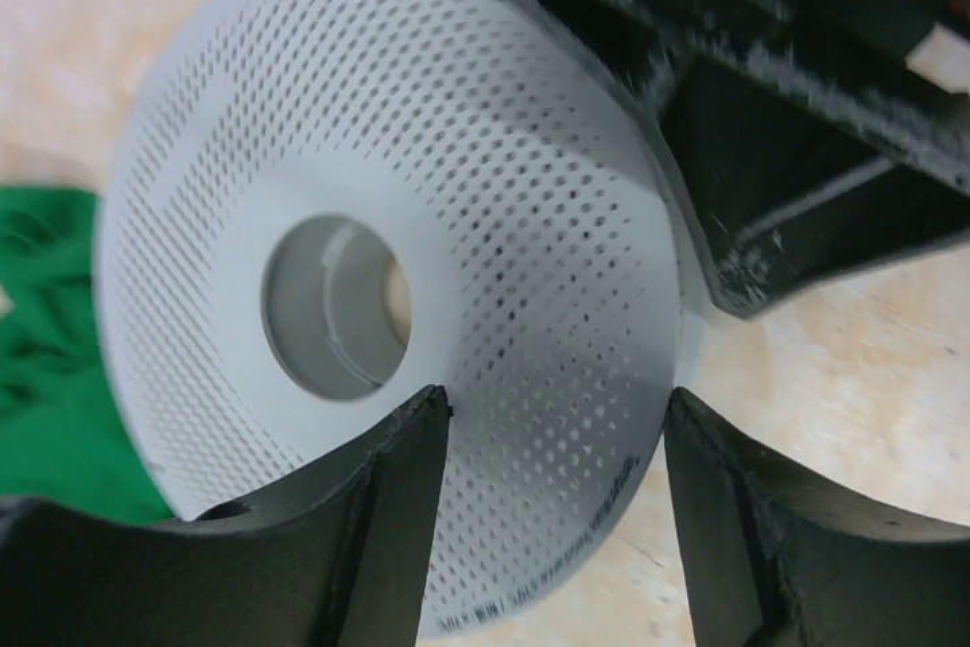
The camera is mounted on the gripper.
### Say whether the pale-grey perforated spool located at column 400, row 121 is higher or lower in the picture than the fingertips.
Higher

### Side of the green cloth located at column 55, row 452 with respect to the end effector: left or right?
Left

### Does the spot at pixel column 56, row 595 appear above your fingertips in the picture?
No

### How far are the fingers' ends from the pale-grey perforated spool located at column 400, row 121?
8.4 cm

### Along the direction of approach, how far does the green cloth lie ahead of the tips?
3.9 cm

